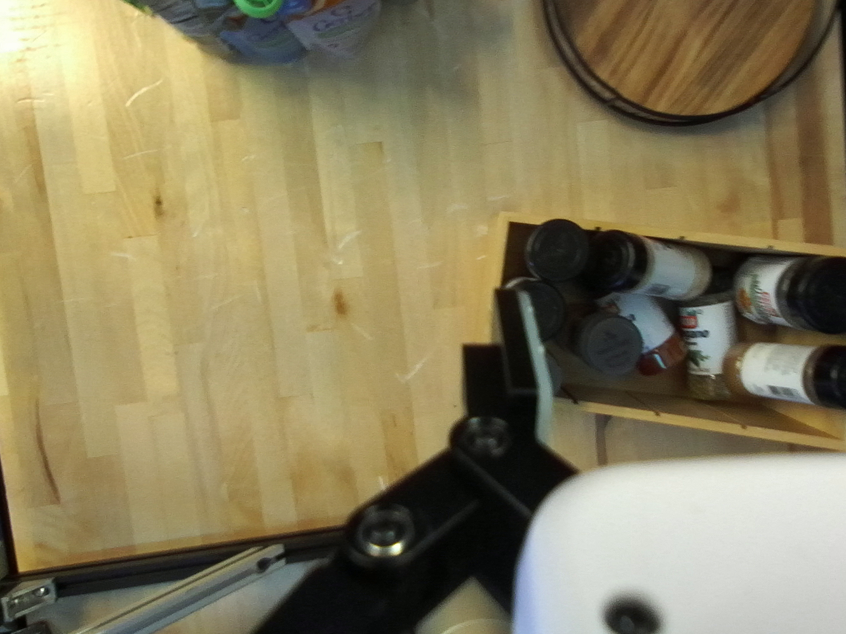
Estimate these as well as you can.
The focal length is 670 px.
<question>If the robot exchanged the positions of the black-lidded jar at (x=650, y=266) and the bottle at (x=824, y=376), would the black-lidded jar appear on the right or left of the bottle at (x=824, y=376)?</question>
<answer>right</answer>
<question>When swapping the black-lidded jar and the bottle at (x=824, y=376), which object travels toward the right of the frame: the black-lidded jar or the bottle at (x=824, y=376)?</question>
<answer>the black-lidded jar</answer>
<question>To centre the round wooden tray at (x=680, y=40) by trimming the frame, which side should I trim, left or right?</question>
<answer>left</answer>
